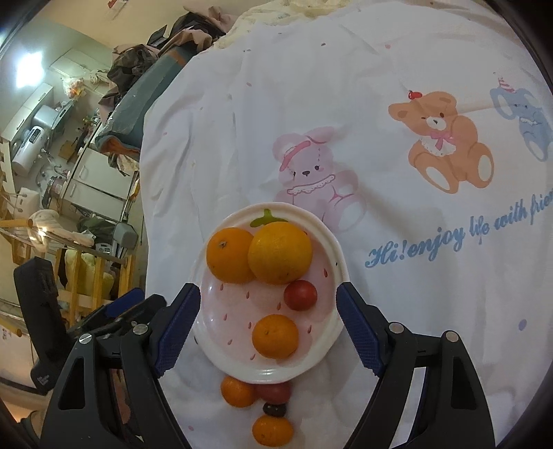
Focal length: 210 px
Q1. Relative to the camera, is the red tomato at column 300, row 294 farther off than pixel column 287, row 124? Return JSON.
A1. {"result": false}

Q2. Relative to the camera, is pixel column 113, row 289 farther off than the white strawberry-shaped plate at column 332, row 269? Return JSON.
A2. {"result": true}

Q3. Relative to the camera, is the dark grape at column 274, row 409 farther off than pixel column 357, row 132? Return JSON.
A3. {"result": false}

Q4. Relative to the camera, is the sheet at column 380, row 207 farther off than pixel column 184, row 163? Return JSON.
A4. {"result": false}

Q5. Report the depth value at the small mandarin at column 275, row 336. Use mm. Return JSON.
A5. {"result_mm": 177}

Q6. Is pixel column 259, row 209 less than 170 mm from the camera? Return JSON.
A6. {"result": false}

Q7. nearer the camera? pixel column 259, row 210 or pixel column 120, row 213
Return JSON.
A7. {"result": "pixel column 259, row 210"}

